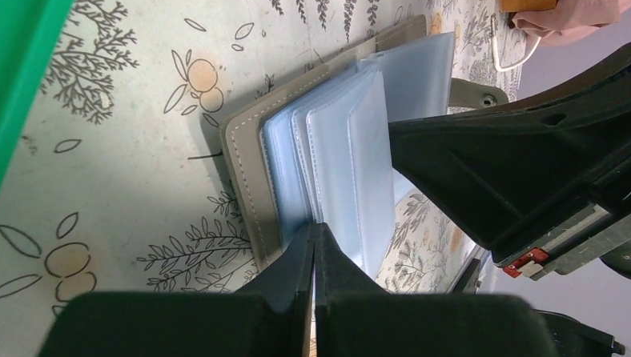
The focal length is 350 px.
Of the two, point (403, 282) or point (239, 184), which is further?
point (403, 282)

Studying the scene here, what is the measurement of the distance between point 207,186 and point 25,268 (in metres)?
0.050

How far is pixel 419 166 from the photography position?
0.566 ft

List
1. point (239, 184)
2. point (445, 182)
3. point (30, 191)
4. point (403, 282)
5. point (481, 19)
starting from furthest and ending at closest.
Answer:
1. point (481, 19)
2. point (403, 282)
3. point (445, 182)
4. point (239, 184)
5. point (30, 191)

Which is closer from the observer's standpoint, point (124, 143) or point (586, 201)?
point (124, 143)

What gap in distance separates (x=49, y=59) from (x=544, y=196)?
0.579 feet

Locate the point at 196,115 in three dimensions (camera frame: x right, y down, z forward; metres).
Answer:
(-0.036, -0.019, 0.105)

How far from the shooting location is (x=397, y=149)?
6.78 inches

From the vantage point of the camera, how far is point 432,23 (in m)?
0.224

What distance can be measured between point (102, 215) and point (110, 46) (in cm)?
4.2

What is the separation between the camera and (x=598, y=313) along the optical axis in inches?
22.85

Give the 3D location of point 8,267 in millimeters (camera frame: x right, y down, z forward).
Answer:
(-68, 20, 76)

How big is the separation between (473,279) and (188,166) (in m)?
0.459

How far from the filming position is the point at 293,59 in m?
0.132

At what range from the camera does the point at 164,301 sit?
33 millimetres

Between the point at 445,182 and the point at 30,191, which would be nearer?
the point at 30,191

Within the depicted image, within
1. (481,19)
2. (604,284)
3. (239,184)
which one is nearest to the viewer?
(239,184)

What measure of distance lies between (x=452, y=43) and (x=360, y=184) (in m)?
0.106

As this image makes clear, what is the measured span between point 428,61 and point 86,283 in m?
0.179

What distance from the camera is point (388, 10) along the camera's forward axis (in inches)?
7.03

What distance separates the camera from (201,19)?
0.329 feet

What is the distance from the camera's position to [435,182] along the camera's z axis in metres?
0.173

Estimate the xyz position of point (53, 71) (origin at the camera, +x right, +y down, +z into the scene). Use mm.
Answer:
(-57, -23, 76)
